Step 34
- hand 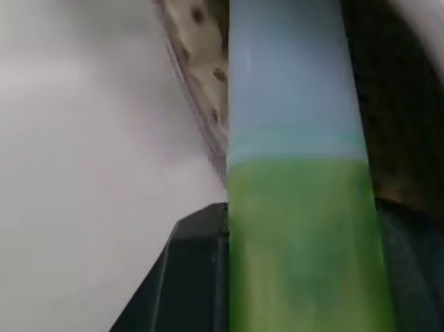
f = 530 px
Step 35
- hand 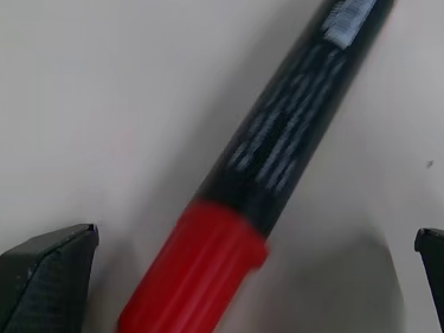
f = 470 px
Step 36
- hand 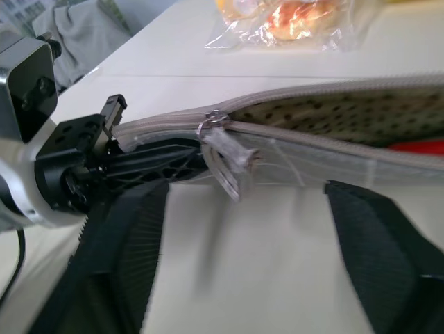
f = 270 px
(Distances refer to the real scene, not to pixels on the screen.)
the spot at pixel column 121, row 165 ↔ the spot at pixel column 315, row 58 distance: 26.3 centimetres
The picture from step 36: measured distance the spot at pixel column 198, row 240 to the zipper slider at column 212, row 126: 10.9 centimetres
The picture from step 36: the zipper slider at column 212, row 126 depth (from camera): 12.4 centimetres
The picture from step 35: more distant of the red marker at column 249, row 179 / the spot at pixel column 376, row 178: the spot at pixel column 376, row 178
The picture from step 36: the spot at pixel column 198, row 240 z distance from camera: 20.4 centimetres
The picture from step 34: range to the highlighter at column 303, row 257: 7.8 centimetres
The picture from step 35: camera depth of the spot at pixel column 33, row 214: 10.0 centimetres
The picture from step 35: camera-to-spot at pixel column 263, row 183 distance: 9.6 centimetres
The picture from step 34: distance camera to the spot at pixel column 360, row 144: 9.0 centimetres
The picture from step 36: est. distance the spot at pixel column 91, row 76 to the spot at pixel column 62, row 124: 53.8 centimetres
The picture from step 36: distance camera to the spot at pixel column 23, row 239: 27.3 centimetres
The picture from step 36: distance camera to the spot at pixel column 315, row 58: 31.4 centimetres
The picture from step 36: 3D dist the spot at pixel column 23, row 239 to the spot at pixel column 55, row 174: 18.3 centimetres
